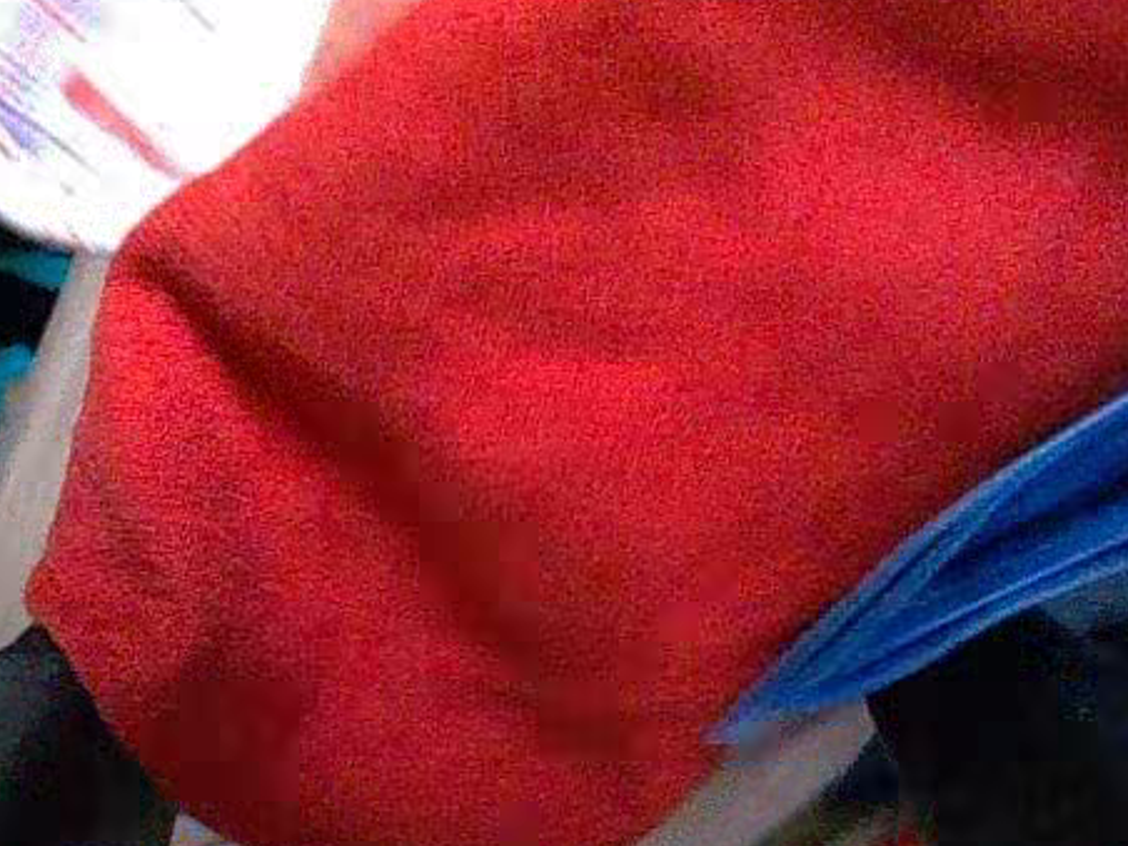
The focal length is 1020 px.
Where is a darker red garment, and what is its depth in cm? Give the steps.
Position in the image: (527, 385)
Edges: (399, 29), (876, 563)
Apparent size = sqrt((876 - 399)^2 + (563 - 29)^2) = 716 px
Real size: about 4.9 cm
Distance = focal length * real size / apparent size = 1020 * 4.9 / 716 = 7.0 cm
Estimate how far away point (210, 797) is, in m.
0.08
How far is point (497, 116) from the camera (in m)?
0.07
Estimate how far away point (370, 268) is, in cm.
6.8
